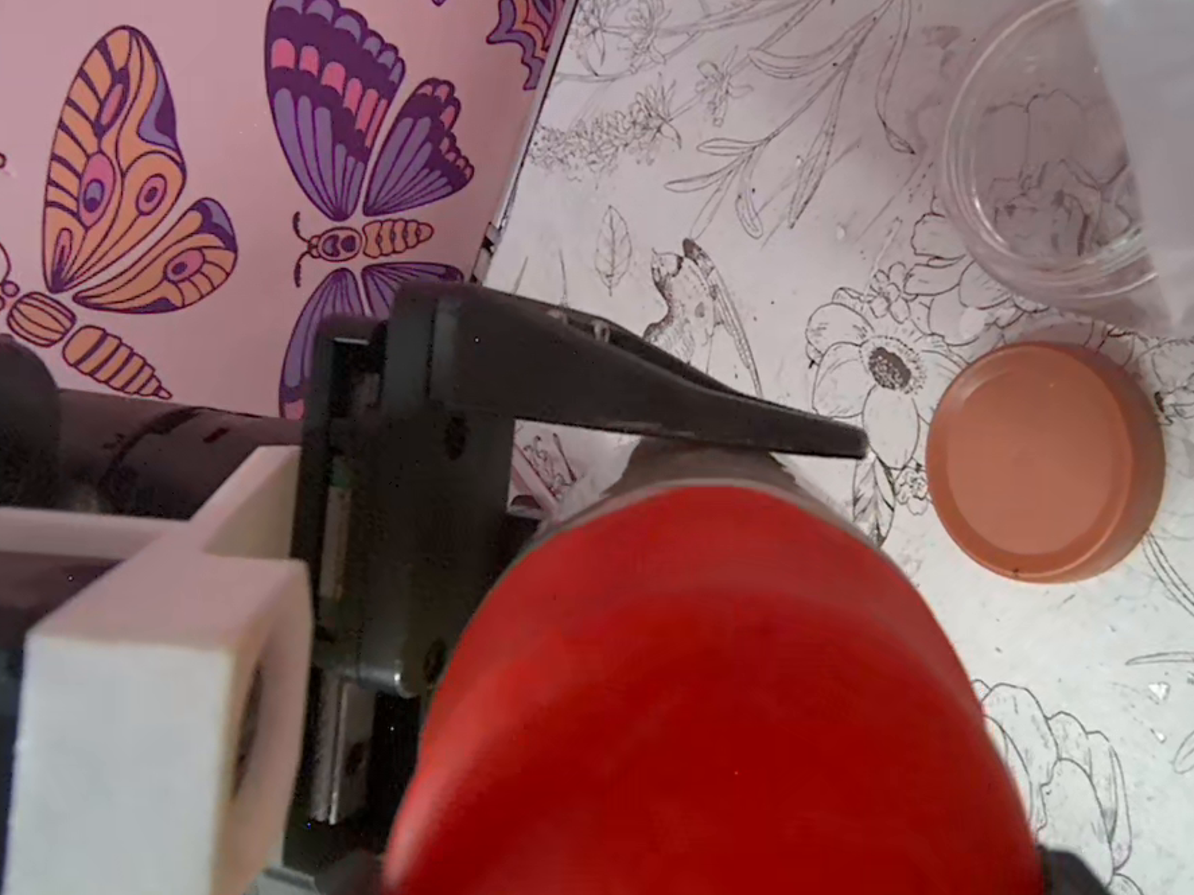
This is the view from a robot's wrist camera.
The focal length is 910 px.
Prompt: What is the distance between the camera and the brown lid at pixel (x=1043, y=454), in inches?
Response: 12.8

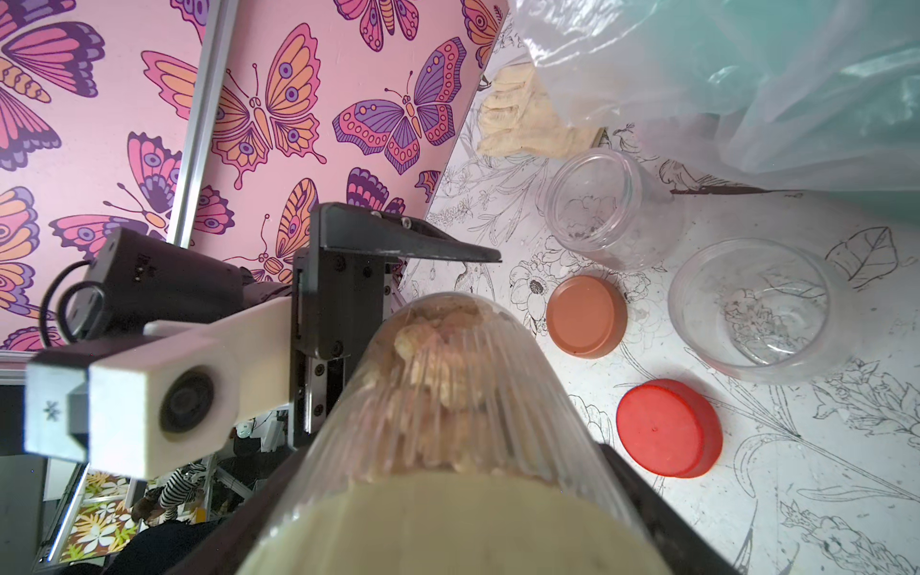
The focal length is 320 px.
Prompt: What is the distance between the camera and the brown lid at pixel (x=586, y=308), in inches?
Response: 13.4

